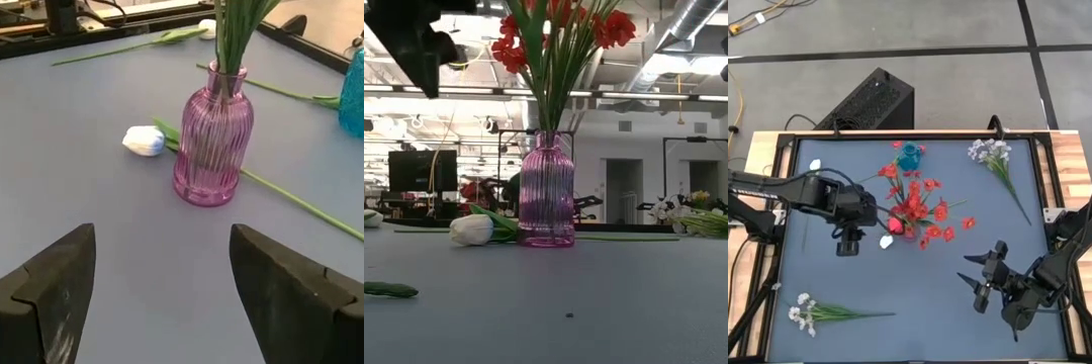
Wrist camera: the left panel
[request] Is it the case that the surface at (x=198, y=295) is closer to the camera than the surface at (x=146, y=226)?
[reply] Yes.
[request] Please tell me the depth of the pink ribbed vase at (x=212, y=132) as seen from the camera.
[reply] The z-distance from the camera to the pink ribbed vase at (x=212, y=132) is 270 mm.
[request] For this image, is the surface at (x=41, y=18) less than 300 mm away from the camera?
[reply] No.
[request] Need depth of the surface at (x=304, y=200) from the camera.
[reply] Relative to the camera, the surface at (x=304, y=200) sits at a depth of 343 mm.
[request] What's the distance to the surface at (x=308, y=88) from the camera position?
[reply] The surface at (x=308, y=88) appears at a camera distance of 520 mm.
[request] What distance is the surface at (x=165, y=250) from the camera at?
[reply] In camera coordinates, the surface at (x=165, y=250) has a depth of 280 mm.
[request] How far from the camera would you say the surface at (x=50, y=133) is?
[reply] The estimated depth of the surface at (x=50, y=133) from the camera is 378 mm.
